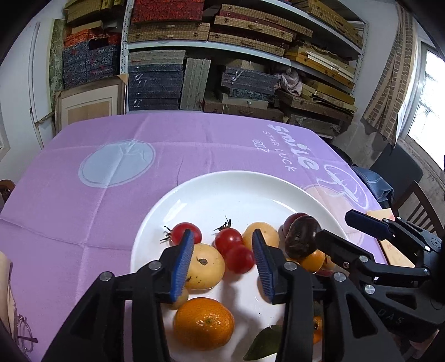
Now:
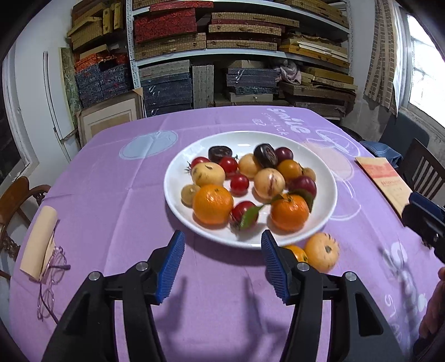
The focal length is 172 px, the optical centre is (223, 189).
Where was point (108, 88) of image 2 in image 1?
[93, 69]
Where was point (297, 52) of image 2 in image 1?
[304, 62]
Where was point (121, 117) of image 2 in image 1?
[101, 104]
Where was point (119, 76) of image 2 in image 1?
[107, 57]
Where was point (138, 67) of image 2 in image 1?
[129, 51]
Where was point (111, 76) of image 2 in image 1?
[98, 57]
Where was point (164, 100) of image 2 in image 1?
[150, 91]
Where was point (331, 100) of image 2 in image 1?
[327, 118]
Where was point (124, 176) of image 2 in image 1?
[80, 217]
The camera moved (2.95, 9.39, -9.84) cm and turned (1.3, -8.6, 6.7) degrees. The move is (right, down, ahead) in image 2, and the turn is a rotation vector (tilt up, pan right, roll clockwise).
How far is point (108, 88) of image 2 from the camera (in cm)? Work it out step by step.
Same point in image 1: (93, 69)
Lens distortion: too large to triangulate
Depth by eye: about 99.1 cm
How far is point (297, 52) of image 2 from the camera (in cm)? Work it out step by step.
Same point in image 1: (304, 62)
Lens distortion: too large to triangulate
Depth by eye: about 90.0 cm
